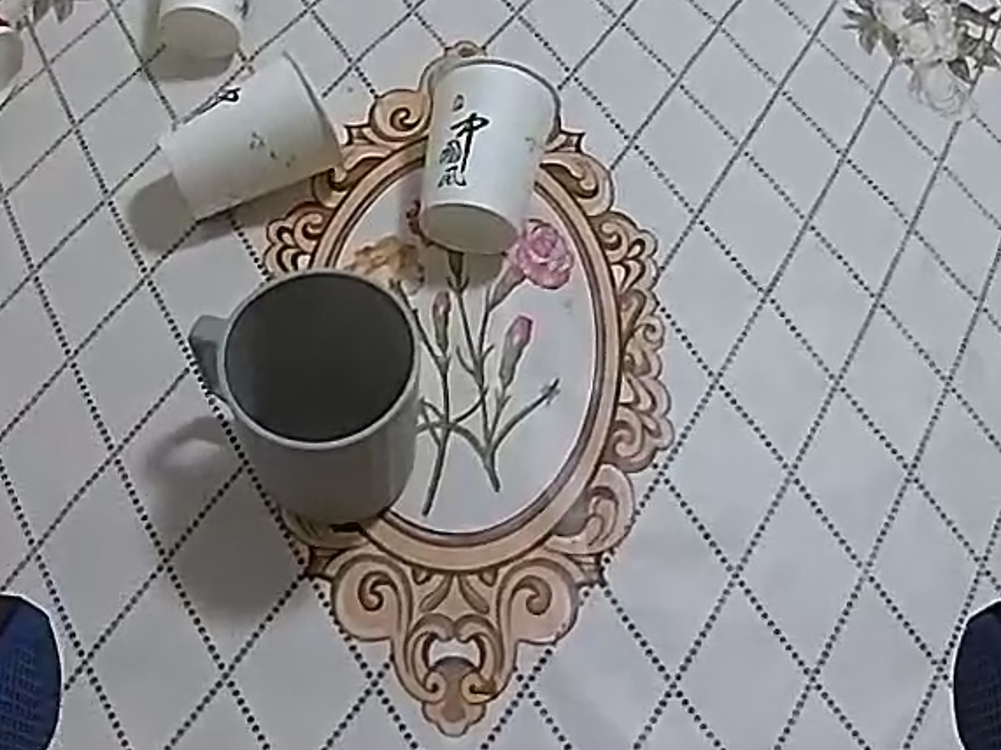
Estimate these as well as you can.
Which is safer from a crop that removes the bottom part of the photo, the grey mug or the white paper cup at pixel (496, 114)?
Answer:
the white paper cup
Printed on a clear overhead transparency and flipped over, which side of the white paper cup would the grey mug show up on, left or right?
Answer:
right
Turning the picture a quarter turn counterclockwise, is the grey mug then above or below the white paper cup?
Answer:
below
